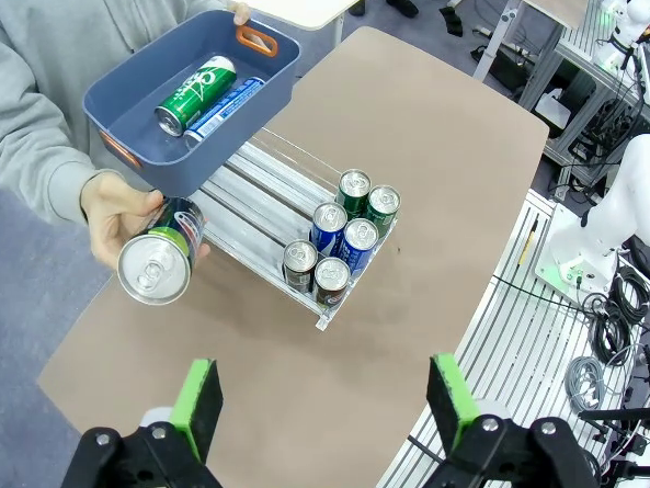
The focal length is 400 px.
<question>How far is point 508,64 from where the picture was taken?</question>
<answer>Roughly 2.28 m</answer>
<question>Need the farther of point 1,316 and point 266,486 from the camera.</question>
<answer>Point 1,316</answer>
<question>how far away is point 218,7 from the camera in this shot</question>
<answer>Roughly 0.60 m</answer>
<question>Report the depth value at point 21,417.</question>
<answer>Roughly 1.25 m</answer>
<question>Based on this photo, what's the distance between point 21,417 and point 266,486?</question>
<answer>Roughly 1.48 m</answer>
